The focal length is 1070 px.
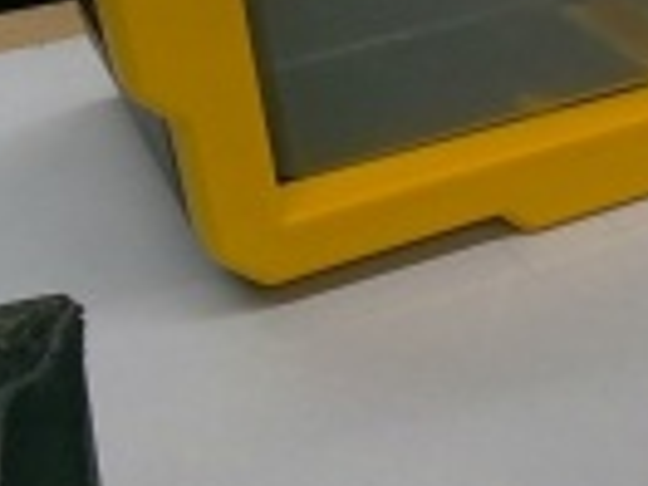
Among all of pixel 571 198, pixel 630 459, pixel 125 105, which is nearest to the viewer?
pixel 630 459

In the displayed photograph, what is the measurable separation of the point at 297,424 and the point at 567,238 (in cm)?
8.7

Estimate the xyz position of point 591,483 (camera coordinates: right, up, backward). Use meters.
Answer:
(0.049, -0.044, -0.190)

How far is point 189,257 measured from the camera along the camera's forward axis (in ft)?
0.889

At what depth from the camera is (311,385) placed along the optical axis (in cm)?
22.5

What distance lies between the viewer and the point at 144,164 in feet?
1.030

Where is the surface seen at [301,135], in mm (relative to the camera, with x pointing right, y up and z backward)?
(-4, 24, -239)

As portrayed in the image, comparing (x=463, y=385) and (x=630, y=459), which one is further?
(x=463, y=385)

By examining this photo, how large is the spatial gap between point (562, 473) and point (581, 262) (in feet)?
0.229

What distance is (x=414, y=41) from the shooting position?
23.8 cm

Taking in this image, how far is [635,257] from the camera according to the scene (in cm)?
24.8

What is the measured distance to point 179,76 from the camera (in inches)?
8.39

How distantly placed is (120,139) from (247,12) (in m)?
0.119

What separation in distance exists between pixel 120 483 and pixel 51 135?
0.509 feet

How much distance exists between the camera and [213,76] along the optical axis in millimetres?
215

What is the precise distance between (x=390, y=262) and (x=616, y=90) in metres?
0.073

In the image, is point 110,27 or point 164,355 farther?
point 164,355

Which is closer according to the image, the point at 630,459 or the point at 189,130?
the point at 630,459

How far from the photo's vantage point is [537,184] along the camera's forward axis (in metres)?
0.254

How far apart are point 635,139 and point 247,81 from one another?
3.95 inches

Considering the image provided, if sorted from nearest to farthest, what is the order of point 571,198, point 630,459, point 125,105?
point 630,459, point 571,198, point 125,105

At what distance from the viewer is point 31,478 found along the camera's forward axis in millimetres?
86

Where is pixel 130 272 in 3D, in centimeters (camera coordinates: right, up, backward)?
(-4.5, -0.7, -26.9)
